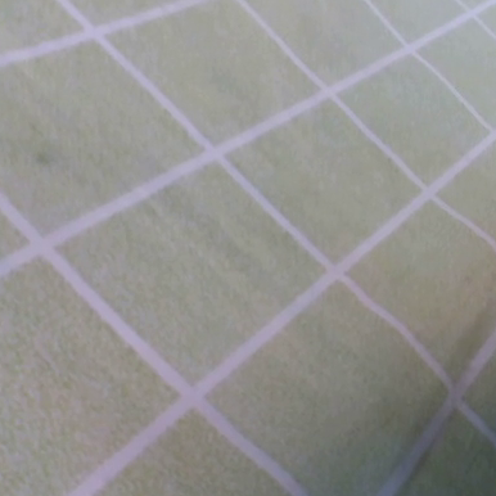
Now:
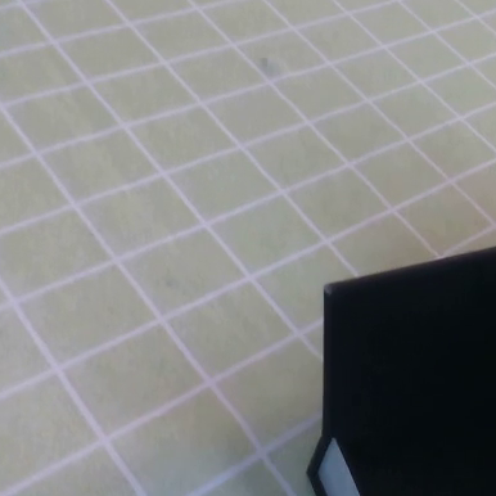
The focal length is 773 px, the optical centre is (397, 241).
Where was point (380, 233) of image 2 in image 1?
[407, 85]
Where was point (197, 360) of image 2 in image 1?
[147, 341]
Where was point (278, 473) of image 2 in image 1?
out of view
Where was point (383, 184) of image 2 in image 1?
[385, 3]
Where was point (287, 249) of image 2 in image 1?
[267, 102]
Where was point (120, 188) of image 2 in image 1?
out of view
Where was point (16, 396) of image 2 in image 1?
out of view
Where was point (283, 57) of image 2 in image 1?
out of view
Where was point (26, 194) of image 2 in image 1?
out of view
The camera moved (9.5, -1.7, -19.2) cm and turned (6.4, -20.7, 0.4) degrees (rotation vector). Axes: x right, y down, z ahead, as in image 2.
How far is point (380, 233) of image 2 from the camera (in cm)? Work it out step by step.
Same point in image 1: (407, 85)
Lens distortion: small
With the camera's turn undone = (407, 85) rotated by (-6.4, 20.7, -0.4) degrees = (697, 165)
Disparity in x = 697 - 380 = 317 px
Pixels from centre = 697 - 397 = 300 px
Depth = (focal length * move right - pixels from centre * move ahead) / disparity = (773 * 9.5 - 300 * (-19.2)) / 317 = (7343.5 - (-5760)) / 317 = 13103.5 / 317 = 41.3 cm
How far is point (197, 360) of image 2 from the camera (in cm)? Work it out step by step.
Same point in image 1: (147, 341)
Lens distortion: small
With the camera's turn undone = (147, 341) rotated by (-6.4, 20.7, -0.4) degrees = (434, 425)
Disparity in x = 434 - 197 = 237 px
Pixels from centre = 434 - 397 = 37 px
Depth = (focal length * move right - pixels from centre * move ahead) / disparity = (773 * 9.5 - 37 * (-19.2)) / 237 = (7343.5 - (-710.4)) / 237 = 8053.9 / 237 = 34.0 cm
